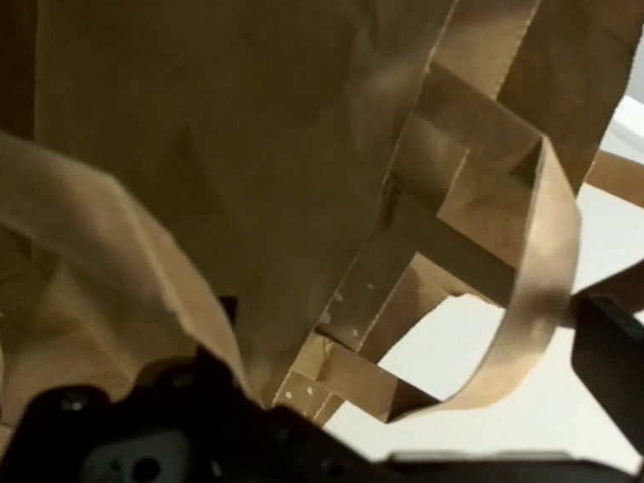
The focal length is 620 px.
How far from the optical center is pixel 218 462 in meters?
0.095

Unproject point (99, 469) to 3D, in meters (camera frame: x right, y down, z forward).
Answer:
(-0.037, 0.038, 0.100)

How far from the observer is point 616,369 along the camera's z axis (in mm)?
142

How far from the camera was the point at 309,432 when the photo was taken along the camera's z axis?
92 mm

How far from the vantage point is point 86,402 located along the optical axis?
0.105 m

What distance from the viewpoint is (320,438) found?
9.1cm

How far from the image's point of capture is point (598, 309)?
15.1cm

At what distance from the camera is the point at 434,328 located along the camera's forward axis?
0.675 meters

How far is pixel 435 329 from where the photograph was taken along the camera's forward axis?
67.4cm

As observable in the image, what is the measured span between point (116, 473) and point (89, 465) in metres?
0.016

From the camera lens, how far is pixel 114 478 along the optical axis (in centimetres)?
10.8

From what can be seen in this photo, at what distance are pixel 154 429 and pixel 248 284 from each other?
0.299 feet

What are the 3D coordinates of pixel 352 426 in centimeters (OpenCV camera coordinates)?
(3.0, 18.8, 62.1)

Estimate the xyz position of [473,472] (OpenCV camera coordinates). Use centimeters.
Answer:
(2.3, 3.5, 9.4)
